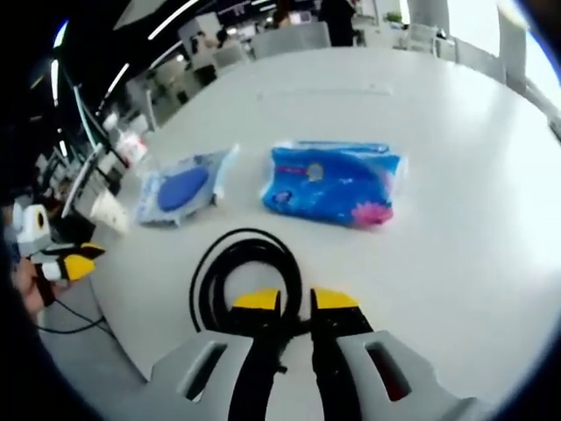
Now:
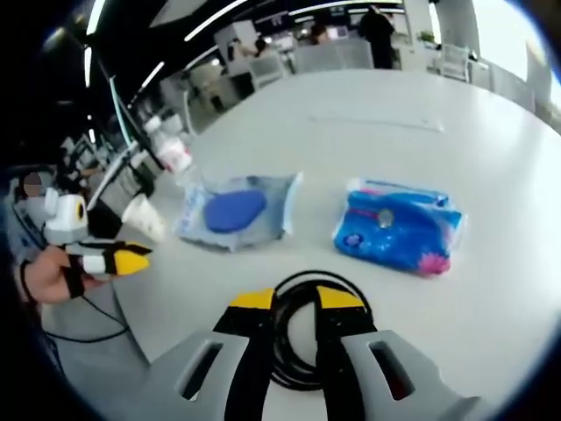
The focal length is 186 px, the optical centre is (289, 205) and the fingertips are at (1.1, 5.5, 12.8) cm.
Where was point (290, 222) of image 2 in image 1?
[222, 187]
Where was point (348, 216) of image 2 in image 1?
[277, 175]
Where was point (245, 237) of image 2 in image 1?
[188, 209]
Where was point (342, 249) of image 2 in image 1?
[271, 207]
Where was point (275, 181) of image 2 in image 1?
[215, 156]
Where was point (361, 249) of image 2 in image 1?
[290, 205]
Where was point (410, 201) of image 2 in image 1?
[341, 151]
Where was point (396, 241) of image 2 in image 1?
[328, 194]
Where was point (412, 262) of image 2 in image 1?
[345, 214]
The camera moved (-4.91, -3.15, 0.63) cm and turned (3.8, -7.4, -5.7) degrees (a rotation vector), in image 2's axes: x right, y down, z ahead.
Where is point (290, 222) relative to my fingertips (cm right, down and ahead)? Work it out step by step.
Same point in image 1: (222, 187)
Lens distortion: small
Without the rotation = (222, 187) rotated by (-3.8, 7.4, 5.7) degrees = (250, 195)
Shift in x = 250 - 290 = -40 px
Pixels from centre = 250 - 289 = -39 px
Depth = (focal length * move right - pixels from centre * move ahead) / shift = (186 * (-4.91) - (-39) * 0.63) / (-40) = (-913.26 - (-24.57)) / (-40) = -888.69 / (-40) = 22.2 cm
Right of the camera = (x - centre x) * depth / focal length = (290 - 289) * 22.2 / 186 = 0.1 cm
Down from the camera = (y - centre y) * depth / focal length = (222 - 205) * 22.2 / 186 = 2.0 cm
From the fingertips = (right, down, depth) - fingertips = (0.1, 2.0, 22.2) - (1.1, 5.5, 12.8) = (-1.0, -3.5, 9.4) cm
Would the fingertips close on that exact spot? no
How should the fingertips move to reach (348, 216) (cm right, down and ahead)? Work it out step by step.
Same point in image 1: (277, 175)
Lens distortion: small
Without the rotation = (277, 175) rotated by (-3.8, 7.4, 5.7) degrees = (303, 188)
Shift in x = 303 - 348 = -45 px
Pixels from centre = 303 - 289 = 14 px
Depth = (focal length * move right - pixels from centre * move ahead) / shift = (186 * (-4.91) - 14 * 0.63) / (-45) = (-913.26 - 8.82) / (-45) = -922.08 / (-45) = 20.5 cm
Right of the camera ~ 6.7 cm
Down from the camera ~ 1.2 cm
From the fingertips = (right, down, depth) - fingertips = (6.7, 1.2, 20.5) - (1.1, 5.5, 12.8) = (5.6, -4.3, 7.7) cm
Would the fingertips close on that exact spot? no
